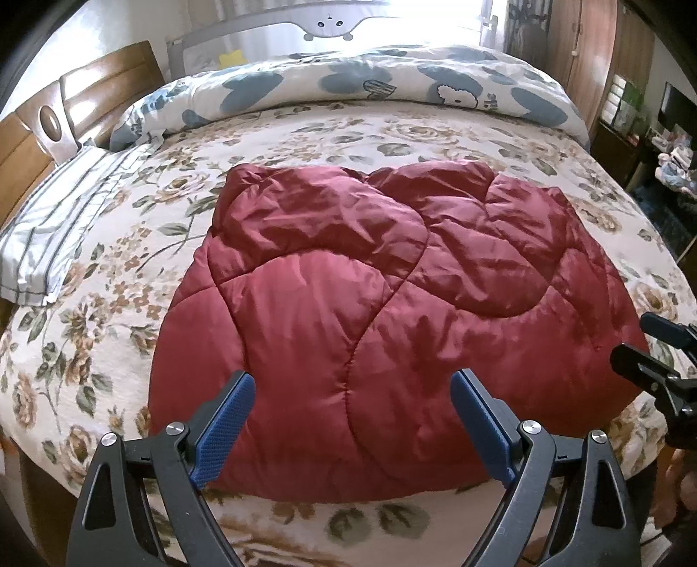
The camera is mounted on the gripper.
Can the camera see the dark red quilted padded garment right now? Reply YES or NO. YES
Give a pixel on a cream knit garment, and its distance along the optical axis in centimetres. I don't see any cream knit garment in this image.
